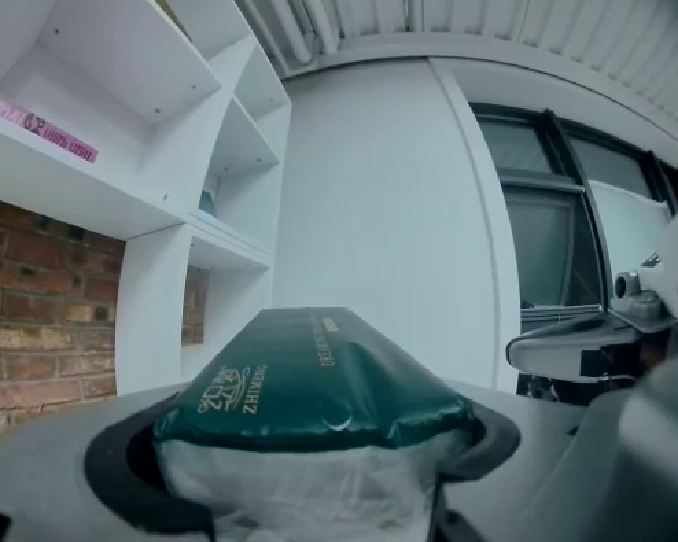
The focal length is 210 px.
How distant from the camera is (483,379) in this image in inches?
26.06

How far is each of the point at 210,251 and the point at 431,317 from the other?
29.63 inches

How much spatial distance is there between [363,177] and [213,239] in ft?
2.566

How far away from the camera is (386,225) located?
856 millimetres

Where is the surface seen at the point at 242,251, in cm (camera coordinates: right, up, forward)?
(-20.8, 4.3, 41.7)

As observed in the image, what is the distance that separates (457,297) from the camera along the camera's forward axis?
74.4 centimetres

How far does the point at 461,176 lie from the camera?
0.829 m

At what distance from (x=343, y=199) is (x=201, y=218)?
2.333ft

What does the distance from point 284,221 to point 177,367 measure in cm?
82.4

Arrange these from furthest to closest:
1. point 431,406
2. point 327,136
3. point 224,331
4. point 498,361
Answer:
point 327,136, point 498,361, point 224,331, point 431,406

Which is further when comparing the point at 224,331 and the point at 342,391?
the point at 224,331

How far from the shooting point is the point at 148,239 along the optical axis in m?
0.290

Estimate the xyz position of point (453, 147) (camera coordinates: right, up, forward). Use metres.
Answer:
(0.555, 0.588, 0.864)

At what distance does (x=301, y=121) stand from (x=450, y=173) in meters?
0.896

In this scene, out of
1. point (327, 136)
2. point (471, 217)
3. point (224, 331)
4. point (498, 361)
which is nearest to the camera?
point (224, 331)

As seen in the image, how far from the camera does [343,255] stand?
2.852 ft

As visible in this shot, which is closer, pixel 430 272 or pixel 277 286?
pixel 430 272

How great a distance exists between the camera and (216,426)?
0.139ft

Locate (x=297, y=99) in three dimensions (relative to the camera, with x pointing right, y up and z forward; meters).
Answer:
(-0.250, 1.164, 1.159)

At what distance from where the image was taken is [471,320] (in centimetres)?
71.6

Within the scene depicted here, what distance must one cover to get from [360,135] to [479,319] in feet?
3.327

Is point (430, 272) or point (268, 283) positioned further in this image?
point (430, 272)

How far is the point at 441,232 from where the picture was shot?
0.803 metres
